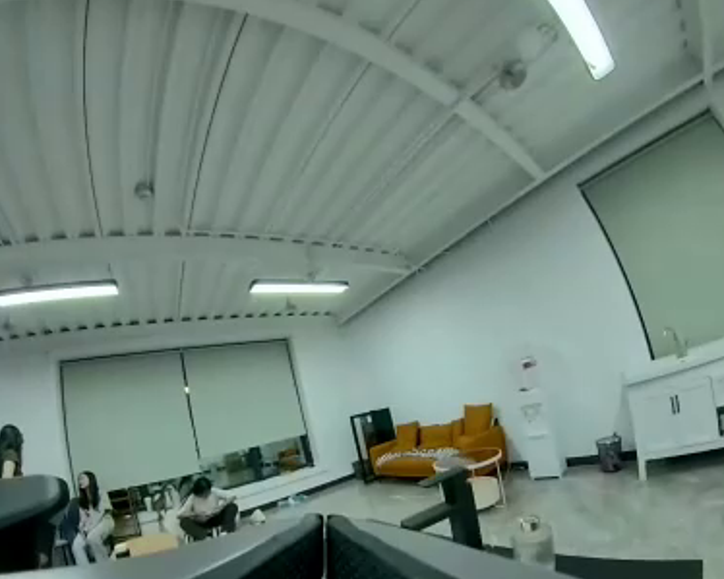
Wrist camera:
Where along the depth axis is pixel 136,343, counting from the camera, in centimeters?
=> 344.8 cm
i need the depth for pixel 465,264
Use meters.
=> 3.729 m
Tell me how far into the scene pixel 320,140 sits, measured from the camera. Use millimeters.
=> 2148 mm
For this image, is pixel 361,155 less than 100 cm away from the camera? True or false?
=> false
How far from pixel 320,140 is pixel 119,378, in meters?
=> 3.964 m
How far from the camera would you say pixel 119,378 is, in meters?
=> 3.170 m
